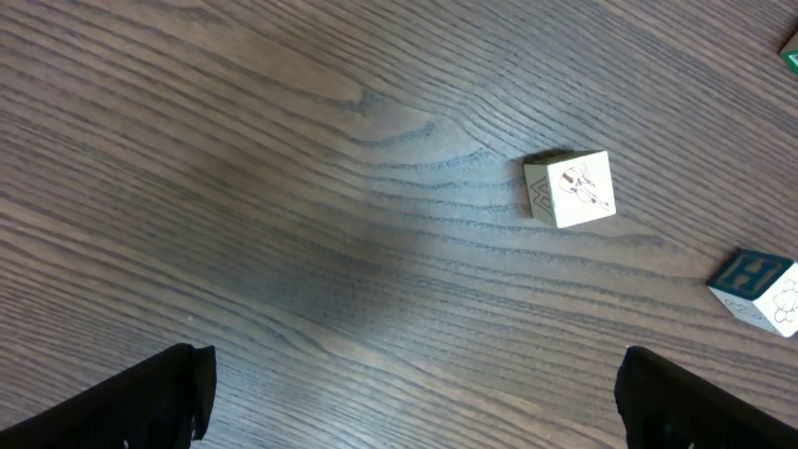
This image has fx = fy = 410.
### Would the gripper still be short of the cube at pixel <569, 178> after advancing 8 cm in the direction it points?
Yes.

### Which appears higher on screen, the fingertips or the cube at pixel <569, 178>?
The cube at pixel <569, 178> is higher in the picture.

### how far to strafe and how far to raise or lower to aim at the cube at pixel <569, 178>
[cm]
Correction is 7.9 cm to the right and 0.9 cm up.

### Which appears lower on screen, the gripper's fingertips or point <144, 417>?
In the photo, point <144, 417> appears lower than the gripper's fingertips.

